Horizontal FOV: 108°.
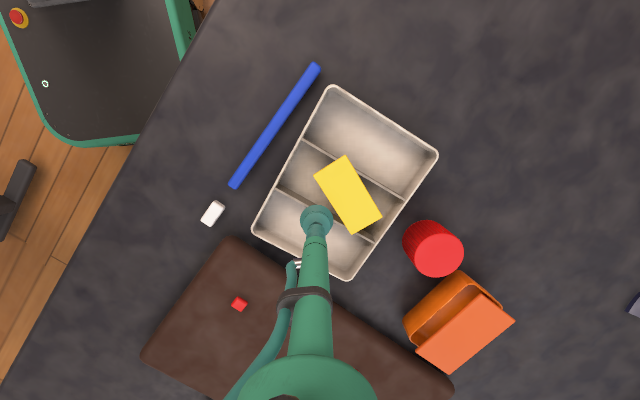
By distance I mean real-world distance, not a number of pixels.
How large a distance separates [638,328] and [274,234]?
23.10 inches

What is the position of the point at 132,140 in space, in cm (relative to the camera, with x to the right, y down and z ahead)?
(-58.9, -18.7, 73.9)

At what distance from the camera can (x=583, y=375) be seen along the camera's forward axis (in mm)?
397

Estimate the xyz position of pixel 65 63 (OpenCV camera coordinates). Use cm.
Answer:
(-73.1, -39.2, 67.6)

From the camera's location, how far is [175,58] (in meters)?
0.673

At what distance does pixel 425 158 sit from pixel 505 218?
0.479ft

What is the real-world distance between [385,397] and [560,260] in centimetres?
33.2

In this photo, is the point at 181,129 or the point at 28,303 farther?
the point at 28,303

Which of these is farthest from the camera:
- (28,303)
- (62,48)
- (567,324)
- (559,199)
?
(28,303)

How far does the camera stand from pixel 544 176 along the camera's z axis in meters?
0.304

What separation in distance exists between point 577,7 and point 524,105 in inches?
4.09

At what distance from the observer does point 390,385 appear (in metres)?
0.365

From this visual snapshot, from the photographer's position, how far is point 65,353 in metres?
0.383

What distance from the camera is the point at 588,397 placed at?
0.411 metres

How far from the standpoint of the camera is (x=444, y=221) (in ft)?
1.052

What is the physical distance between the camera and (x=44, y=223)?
3.576 ft

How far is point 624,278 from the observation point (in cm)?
34.6

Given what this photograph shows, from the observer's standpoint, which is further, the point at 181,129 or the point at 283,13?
the point at 181,129

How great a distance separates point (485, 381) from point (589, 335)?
176 millimetres

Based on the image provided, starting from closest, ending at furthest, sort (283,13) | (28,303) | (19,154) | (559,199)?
(283,13) → (559,199) → (19,154) → (28,303)

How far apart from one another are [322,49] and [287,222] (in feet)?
0.694

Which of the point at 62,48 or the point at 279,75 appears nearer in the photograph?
the point at 279,75

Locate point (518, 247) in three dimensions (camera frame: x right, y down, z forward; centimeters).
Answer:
(28.0, 6.7, 33.2)
